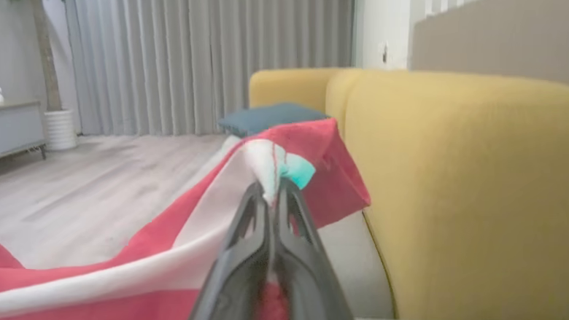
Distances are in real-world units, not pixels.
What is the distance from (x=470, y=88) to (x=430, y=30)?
1056 mm

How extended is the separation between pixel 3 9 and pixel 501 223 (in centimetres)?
376.8

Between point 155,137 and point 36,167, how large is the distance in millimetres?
1290

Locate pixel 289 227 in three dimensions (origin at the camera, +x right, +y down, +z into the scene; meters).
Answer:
(0.001, 0.016, 0.083)

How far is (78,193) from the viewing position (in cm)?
210.0

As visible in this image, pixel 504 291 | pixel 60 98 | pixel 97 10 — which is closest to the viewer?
pixel 504 291

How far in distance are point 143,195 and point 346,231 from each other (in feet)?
5.188

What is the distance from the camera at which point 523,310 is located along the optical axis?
563 mm

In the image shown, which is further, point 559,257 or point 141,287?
point 559,257

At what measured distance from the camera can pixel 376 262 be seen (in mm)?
718

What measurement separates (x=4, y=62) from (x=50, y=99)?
0.488 metres

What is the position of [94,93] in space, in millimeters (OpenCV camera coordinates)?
(-2102, -734, 3870)

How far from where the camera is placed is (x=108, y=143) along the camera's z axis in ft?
11.618

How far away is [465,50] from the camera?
117.7 cm

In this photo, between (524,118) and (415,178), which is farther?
(415,178)

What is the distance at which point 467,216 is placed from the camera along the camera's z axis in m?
0.536

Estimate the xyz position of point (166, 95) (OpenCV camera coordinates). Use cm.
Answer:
(-128.3, -70.5, 385.0)

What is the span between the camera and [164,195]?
205.3cm

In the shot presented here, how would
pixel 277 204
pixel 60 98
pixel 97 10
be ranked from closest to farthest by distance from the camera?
pixel 277 204
pixel 60 98
pixel 97 10

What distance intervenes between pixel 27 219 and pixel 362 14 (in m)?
2.839

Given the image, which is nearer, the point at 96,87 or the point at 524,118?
the point at 524,118

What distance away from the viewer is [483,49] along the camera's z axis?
1.047m

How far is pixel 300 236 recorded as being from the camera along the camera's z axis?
0.269 ft
